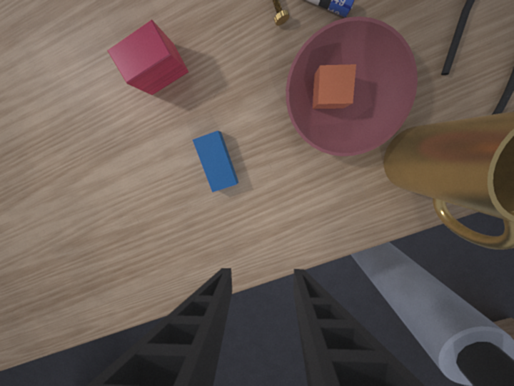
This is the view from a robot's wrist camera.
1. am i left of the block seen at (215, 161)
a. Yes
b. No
b
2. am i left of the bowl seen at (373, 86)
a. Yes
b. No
a
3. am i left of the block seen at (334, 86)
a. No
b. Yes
b
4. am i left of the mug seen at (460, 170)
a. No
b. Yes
b
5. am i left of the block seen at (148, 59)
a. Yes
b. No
b
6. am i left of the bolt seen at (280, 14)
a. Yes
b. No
a
